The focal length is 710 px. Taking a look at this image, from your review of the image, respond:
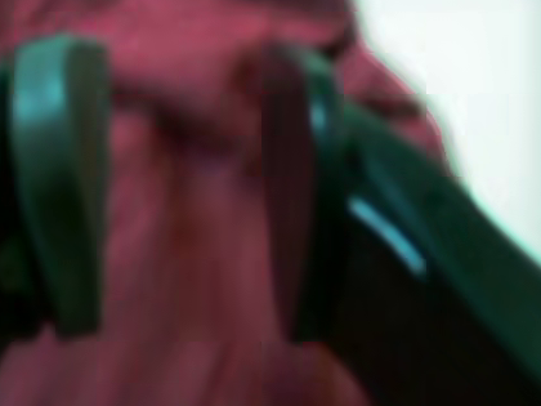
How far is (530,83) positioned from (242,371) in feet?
0.398

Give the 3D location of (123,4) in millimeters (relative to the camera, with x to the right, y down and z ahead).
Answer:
(-43, -57, 196)

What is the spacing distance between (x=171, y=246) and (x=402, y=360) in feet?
0.357

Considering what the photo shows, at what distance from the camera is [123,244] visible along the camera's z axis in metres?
0.178

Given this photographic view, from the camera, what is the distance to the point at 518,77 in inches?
8.63

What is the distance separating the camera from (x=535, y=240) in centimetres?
20.7

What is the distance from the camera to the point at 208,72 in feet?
0.624

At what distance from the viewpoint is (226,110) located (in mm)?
190

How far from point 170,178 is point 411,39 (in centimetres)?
8.4

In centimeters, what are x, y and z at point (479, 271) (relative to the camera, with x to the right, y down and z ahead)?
(2.0, 0.6, 7.2)

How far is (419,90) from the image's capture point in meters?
0.210

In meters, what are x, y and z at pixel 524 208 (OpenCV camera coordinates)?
(0.070, 0.001, 0.209)

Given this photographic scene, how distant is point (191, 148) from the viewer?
191mm

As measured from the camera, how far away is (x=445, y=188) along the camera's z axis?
0.278 feet

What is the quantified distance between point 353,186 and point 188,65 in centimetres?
11.2

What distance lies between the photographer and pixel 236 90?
0.192m

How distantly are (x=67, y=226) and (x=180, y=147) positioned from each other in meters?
0.106
